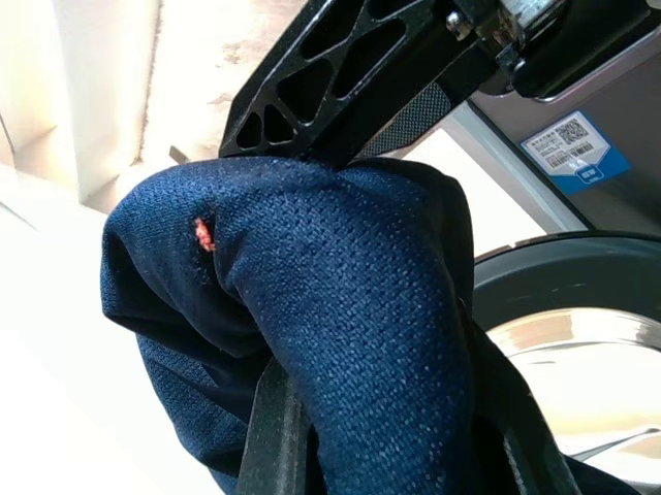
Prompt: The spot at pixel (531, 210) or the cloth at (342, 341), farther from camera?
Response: The spot at pixel (531, 210)

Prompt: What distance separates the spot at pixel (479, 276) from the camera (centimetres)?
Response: 36.1 centimetres

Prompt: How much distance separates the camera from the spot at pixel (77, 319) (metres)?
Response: 1.458 metres

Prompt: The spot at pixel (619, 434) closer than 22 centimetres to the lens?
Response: No

